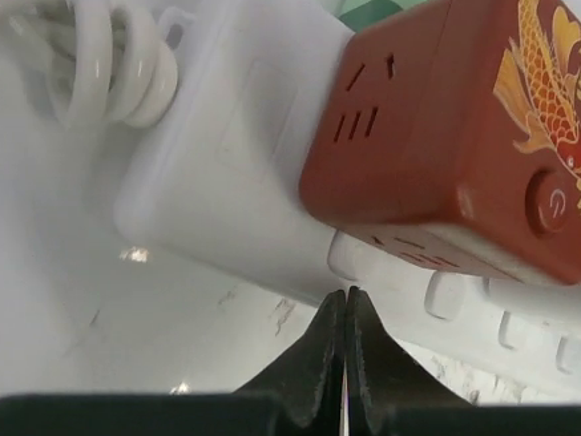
Guess how far the point at <443, 12> is from the lens. Round it.
Approximately 11 centimeters.
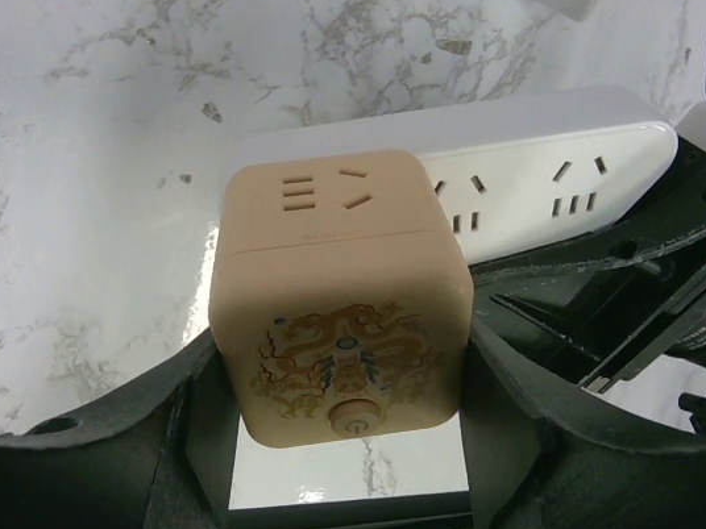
Guess how far the point at <456, 342> is from the lens. Round it.
Approximately 12 centimeters.
